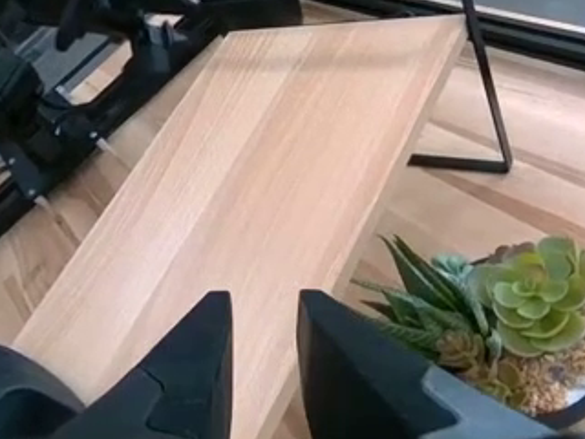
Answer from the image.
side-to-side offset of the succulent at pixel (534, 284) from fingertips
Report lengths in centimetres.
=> right by 16.0 cm
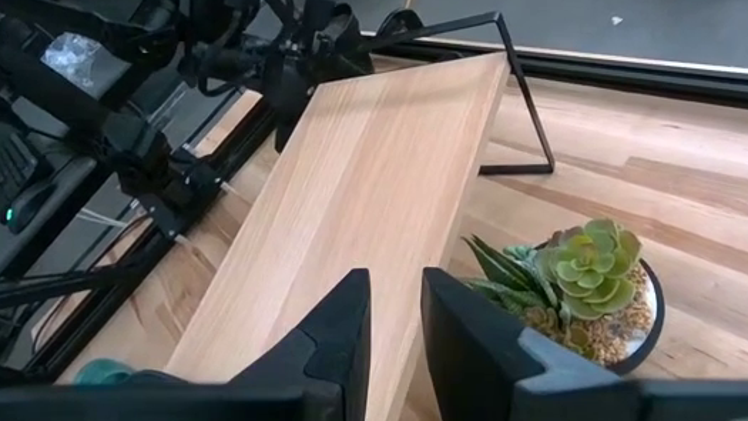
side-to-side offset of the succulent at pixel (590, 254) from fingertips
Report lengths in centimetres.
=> right by 14.4 cm
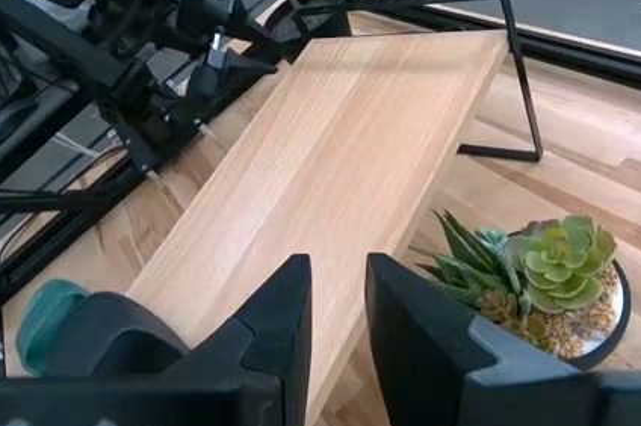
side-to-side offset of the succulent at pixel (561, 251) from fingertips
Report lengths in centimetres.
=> right by 16.0 cm
